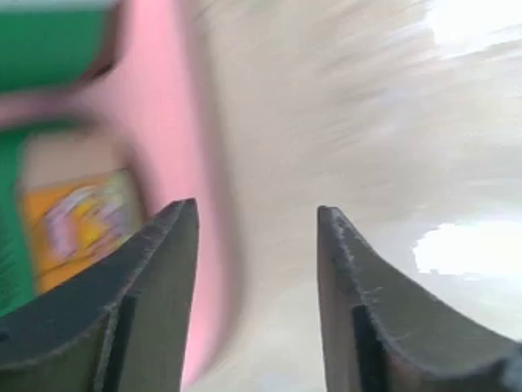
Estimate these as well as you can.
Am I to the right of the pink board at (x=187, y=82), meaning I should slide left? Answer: Yes.
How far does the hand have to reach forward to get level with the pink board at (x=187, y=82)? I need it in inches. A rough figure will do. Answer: 5 inches more.
